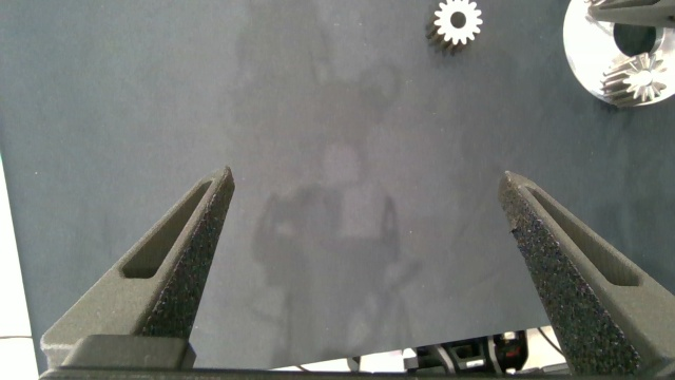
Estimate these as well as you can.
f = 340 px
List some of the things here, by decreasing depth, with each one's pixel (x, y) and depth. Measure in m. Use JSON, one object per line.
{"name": "round metal plate", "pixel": [591, 48], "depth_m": 0.321}
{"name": "small metal gear", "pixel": [456, 23], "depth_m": 0.304}
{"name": "small metal gear", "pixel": [636, 80], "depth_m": 0.297}

